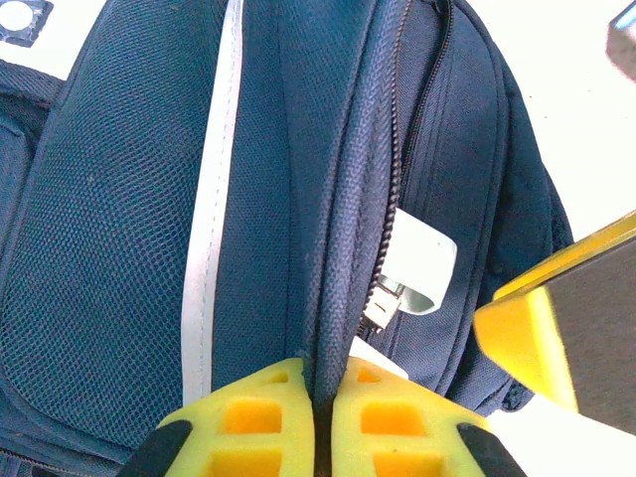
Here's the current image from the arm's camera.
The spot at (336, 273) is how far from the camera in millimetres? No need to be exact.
Approximately 72 millimetres.
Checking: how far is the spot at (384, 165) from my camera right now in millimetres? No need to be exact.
Approximately 77 millimetres.
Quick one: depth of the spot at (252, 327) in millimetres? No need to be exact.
Approximately 116 millimetres.
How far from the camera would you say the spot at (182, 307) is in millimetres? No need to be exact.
Approximately 116 millimetres.
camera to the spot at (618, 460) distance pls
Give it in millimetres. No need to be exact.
Approximately 231 millimetres.
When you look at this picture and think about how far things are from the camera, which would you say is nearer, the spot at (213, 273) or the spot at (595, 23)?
The spot at (213, 273).
